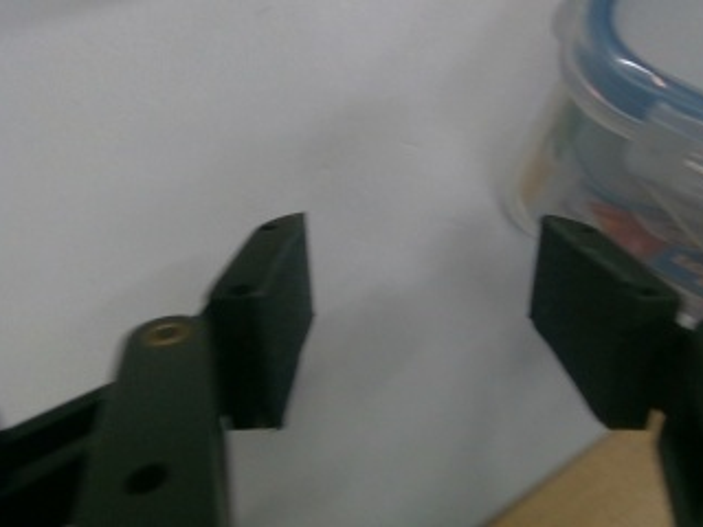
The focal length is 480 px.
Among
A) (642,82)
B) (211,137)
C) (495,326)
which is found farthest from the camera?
(211,137)

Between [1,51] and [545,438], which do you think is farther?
[1,51]

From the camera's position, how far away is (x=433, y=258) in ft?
0.460

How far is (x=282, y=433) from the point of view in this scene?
121 mm

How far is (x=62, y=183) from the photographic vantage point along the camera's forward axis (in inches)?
5.78

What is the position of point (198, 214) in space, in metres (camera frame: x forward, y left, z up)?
(0.144, 0.044, 0.015)

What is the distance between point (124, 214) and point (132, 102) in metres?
0.042

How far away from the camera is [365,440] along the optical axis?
12.0 cm

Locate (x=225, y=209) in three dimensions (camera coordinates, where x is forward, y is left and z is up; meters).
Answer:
(0.145, 0.037, 0.016)

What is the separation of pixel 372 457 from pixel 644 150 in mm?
92

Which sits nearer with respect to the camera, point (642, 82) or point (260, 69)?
point (642, 82)

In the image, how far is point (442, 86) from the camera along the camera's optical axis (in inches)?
6.60

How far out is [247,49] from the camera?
171mm

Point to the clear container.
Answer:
(697, 165)

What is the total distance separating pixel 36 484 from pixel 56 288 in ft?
0.265

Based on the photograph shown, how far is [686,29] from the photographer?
188 mm

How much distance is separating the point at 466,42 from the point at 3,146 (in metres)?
0.158

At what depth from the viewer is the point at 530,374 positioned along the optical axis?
0.416ft
